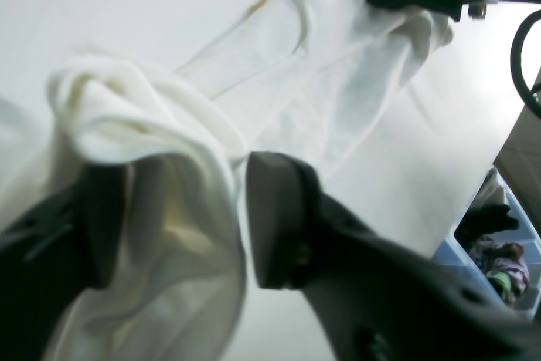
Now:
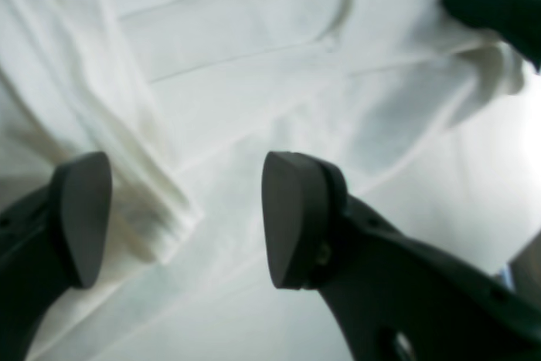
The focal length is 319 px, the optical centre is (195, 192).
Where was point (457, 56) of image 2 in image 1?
[391, 34]
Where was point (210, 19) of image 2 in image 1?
[216, 63]
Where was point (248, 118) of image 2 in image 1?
[260, 118]
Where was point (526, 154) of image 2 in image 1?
[469, 86]
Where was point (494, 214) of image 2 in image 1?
[462, 137]
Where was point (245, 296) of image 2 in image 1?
hidden
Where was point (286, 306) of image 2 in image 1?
hidden
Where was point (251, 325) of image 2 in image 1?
hidden
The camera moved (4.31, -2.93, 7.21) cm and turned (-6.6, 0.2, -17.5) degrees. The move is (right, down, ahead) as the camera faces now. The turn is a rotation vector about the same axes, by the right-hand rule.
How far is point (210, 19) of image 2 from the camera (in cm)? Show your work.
Match in image 1: (216, 63)
Lens distortion: small
Without the rotation = (216, 63) rotated by (6.6, -0.2, 17.5) degrees = (262, 32)
Shift in x = 262 - 210 = 52 px
Pixels from centre = 262 - 195 = 67 px
Depth = (focal length × move right - pixels from centre × move ahead) / shift = (319 × 4.31 - 67 × 7.21) / 52 = (1374.89 - 483.07) / 52 = 891.82 / 52 = 17.2 cm
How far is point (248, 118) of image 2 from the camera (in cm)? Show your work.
Match in image 1: (260, 118)
Lens distortion: small
Without the rotation = (260, 118) rotated by (6.6, -0.2, 17.5) degrees = (286, 103)
Shift in x = 286 - 248 = 38 px
Pixels from centre = 286 - 195 = 91 px
Depth = (focal length × move right - pixels from centre × move ahead) / shift = (319 × 4.31 - 91 × 7.21) / 38 = (1374.89 - 656.11) / 38 = 718.78 / 38 = 18.9 cm
